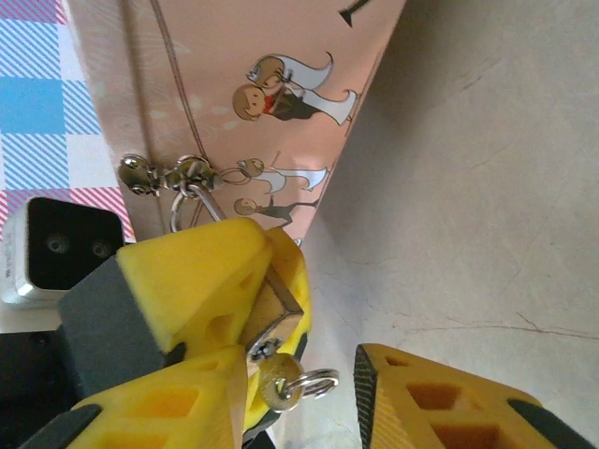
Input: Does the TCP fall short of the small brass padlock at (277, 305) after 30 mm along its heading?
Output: no
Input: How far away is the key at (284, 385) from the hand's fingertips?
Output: 21 mm
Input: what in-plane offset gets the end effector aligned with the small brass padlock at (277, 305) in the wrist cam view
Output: left: 6 mm / up: 9 mm
